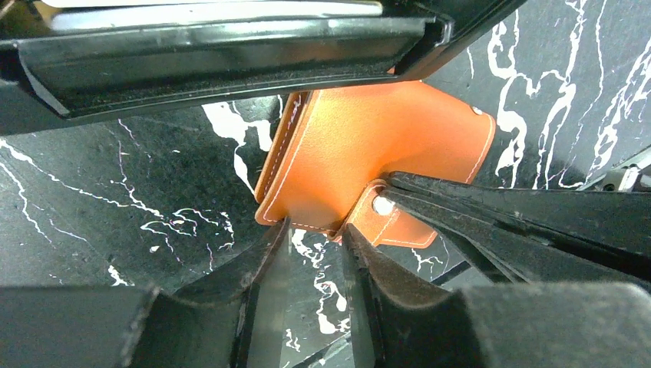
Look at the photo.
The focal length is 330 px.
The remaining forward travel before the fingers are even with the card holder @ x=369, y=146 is 18 mm.
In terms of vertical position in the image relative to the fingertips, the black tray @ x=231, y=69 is further up.
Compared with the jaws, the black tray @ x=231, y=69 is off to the left.
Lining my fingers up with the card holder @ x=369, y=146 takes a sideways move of 23 mm to the right.
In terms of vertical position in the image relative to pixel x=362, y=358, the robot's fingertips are further up.
